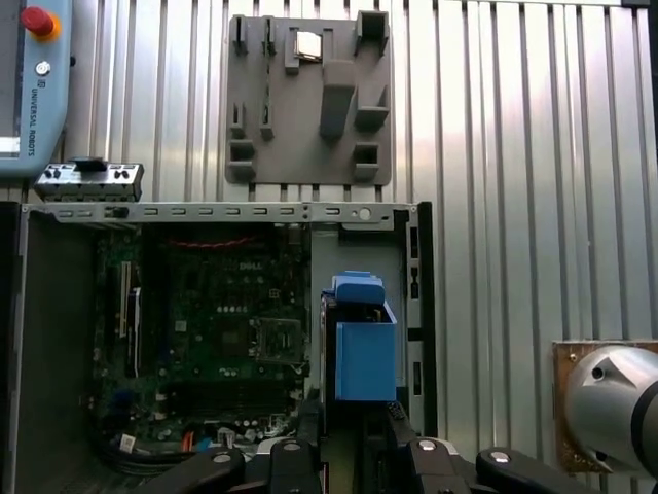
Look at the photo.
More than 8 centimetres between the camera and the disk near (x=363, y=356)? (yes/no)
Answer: yes
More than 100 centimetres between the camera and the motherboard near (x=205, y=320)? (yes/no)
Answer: no
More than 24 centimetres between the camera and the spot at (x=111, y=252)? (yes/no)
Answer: yes
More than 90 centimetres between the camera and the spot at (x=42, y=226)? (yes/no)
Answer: no
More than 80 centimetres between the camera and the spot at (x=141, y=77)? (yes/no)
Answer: no
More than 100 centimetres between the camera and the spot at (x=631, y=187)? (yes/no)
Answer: no
